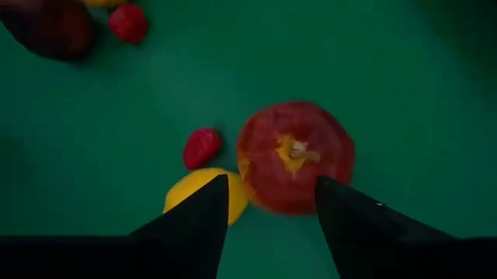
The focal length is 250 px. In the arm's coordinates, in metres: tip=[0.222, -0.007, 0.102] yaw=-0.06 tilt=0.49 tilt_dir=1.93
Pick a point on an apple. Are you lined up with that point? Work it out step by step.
Apple: at (295, 157)
Going straight down, the gripper lands at: (281, 180)
Error right in the picture ≈ 0.007 m
Error up in the picture ≈ 0.011 m
Picture right, in the arm's axes = (cos(yaw), sin(yaw)) = (cos(-0.06), sin(-0.06)) = (0.998, -0.060)
Picture up, in the arm's axes = (-sin(yaw), cos(yaw)) = (0.060, 0.998)
Move = error right · picture right + error up · picture up = 0.007 · (0.998, -0.060) + 0.011 · (0.060, 0.998) = (0.008, 0.011) m
Goal = tip + move = (0.222, -0.007) + (0.008, 0.011) = (0.230, 0.004) m
Length of the move = √(0.008² + 0.011²) = 0.014 m
Lined up (within 0.02 m)? 0.014 < 0.02, so yes
